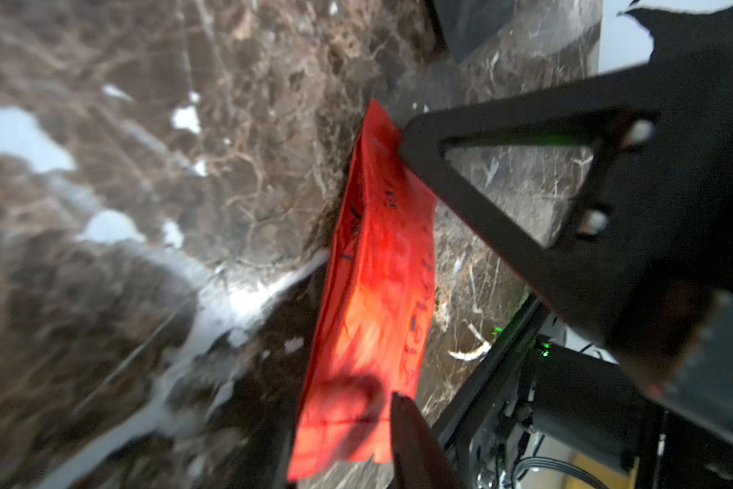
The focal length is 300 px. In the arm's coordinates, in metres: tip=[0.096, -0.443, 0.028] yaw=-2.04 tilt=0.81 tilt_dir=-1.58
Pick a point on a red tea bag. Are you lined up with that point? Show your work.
Red tea bag: pixel (382, 265)
Spot straight below the gripper: (345, 409)
Gap right in the image ~ 0.008 m
Gap up in the image ~ 0.043 m
Image right, in the arm's axes = (cos(yaw), sin(yaw)) = (cos(-2.04), sin(-2.04)) = (-0.452, -0.892)
Image up, in the arm's axes = (-sin(yaw), cos(yaw)) = (0.892, -0.452)
Move = gap right * image right + gap up * image up = 0.008 * (-0.452, -0.892) + 0.043 * (0.892, -0.452) = (0.035, -0.027) m
Target = tip + move = (0.096, -0.443) + (0.035, -0.027) = (0.131, -0.470) m
Length of the move = sqrt(0.035**2 + (-0.027)**2) = 0.044 m
Lined up (within 0.02 m)? 0.044 >= 0.02, so no
